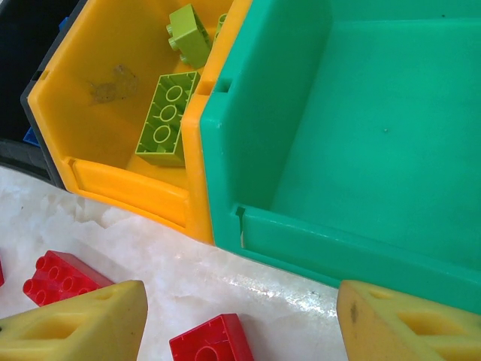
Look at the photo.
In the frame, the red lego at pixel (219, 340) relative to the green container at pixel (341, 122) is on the left.
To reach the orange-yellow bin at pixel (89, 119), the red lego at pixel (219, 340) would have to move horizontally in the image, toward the left.
